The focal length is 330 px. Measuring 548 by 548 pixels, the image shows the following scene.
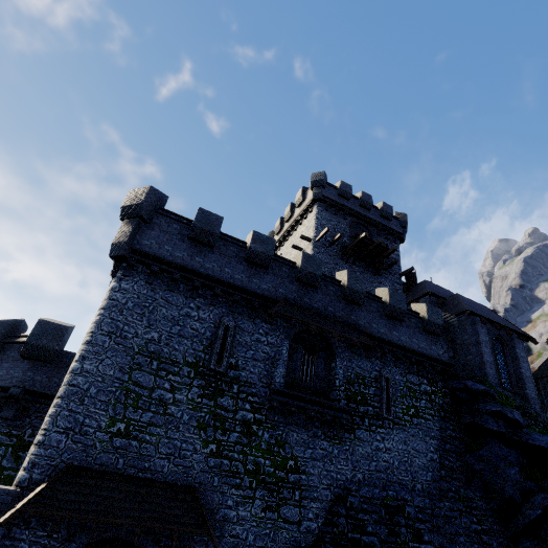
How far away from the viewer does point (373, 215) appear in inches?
1322

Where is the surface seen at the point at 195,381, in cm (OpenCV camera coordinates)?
(-330, 449, 1382)

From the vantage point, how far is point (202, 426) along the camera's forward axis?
1311cm

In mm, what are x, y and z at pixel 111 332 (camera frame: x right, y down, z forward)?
(-6515, 2343, 13371)

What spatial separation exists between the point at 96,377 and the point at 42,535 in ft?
15.8

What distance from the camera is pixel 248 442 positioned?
13.5m

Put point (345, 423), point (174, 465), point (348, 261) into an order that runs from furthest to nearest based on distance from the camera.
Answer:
1. point (348, 261)
2. point (345, 423)
3. point (174, 465)

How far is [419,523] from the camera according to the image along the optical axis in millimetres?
14521

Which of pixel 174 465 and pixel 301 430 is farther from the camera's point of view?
pixel 301 430

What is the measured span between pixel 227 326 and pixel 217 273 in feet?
8.75

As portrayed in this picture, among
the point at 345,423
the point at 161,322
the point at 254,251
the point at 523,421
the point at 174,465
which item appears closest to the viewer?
the point at 174,465

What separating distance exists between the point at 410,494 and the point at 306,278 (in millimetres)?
11427

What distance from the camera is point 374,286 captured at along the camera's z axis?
97.0ft

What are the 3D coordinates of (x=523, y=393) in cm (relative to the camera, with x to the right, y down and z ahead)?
(1681, 810, 2209)

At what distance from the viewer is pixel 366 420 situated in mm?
16352

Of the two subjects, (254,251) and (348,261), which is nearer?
(254,251)

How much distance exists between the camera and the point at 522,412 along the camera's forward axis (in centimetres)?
2068

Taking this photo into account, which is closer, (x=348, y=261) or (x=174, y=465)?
(x=174, y=465)

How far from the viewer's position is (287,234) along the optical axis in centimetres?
3607

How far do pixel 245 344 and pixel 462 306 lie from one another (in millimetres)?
17385

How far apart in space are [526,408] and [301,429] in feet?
54.0

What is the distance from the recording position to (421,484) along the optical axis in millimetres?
15965

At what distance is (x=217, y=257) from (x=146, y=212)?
12.6 feet
